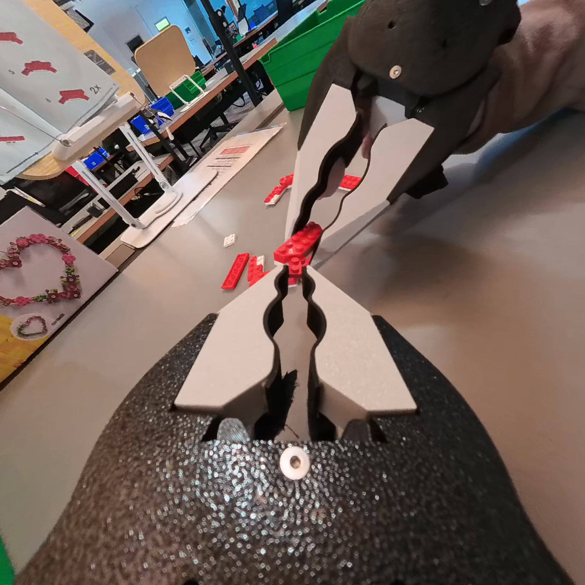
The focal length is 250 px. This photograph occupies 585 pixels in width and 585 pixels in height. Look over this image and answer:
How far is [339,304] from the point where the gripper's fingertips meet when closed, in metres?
0.06

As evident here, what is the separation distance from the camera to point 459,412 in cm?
6.3

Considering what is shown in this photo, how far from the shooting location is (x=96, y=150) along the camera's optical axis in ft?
9.57

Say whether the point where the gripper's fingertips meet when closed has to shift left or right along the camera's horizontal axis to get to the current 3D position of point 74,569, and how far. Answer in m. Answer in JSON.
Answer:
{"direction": "left", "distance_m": 0.034}

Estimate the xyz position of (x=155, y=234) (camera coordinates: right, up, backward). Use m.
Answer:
(-0.254, 0.107, -0.454)

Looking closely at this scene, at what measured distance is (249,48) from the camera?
459.8 cm

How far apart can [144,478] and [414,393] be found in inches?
2.59

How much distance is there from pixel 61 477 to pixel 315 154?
335 mm

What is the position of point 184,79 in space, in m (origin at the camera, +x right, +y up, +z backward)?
(-0.697, 1.377, -1.583)

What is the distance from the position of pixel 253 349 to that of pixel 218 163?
0.58m

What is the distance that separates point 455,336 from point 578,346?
0.160ft

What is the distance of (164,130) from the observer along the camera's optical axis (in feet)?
4.94

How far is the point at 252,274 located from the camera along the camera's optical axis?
0.818ft

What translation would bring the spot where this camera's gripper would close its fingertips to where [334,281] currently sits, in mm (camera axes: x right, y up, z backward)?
(35, -6, -54)

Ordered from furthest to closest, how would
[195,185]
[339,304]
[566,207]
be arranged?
[195,185] → [566,207] → [339,304]

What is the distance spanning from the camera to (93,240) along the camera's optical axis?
4.932 ft

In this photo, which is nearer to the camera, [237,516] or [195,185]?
[237,516]

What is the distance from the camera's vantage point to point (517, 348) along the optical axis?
0.13 m

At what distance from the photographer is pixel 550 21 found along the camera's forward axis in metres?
0.14

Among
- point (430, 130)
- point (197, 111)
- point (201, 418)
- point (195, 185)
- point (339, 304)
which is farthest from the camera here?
point (197, 111)

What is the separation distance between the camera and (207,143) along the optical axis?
4.15 m

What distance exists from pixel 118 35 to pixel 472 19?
25.940 feet

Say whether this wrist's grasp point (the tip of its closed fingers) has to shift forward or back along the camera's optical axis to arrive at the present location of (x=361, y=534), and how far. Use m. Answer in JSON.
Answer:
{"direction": "back", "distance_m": 0.111}

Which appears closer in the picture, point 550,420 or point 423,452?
point 423,452

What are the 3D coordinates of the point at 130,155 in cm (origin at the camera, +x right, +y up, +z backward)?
(-204.2, 173.1, -309.5)

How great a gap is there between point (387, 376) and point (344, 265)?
149mm

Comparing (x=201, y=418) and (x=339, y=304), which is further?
(x=339, y=304)
